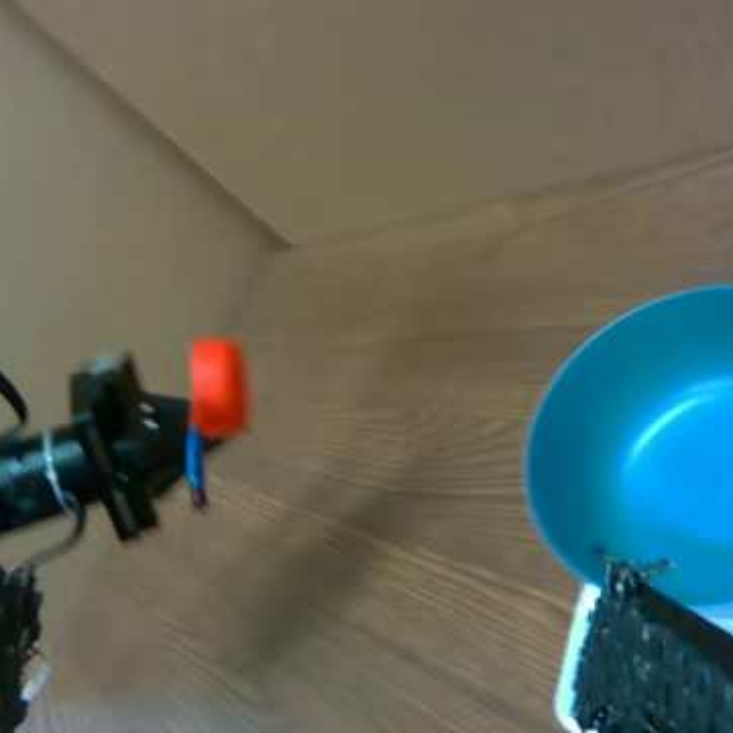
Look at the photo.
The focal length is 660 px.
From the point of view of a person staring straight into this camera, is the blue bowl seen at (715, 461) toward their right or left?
left
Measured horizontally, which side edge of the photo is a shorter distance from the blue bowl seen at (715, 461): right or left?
right
